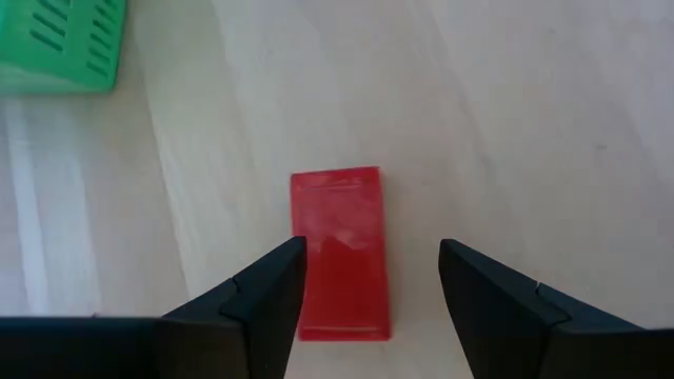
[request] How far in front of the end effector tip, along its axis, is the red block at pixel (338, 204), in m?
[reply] 0.019 m
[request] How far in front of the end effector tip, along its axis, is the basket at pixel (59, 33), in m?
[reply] 0.065 m
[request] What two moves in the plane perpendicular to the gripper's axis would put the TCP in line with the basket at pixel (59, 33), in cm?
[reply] Left 13.2 cm and up 7.1 cm
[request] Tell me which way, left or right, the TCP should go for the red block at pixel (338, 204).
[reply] Left
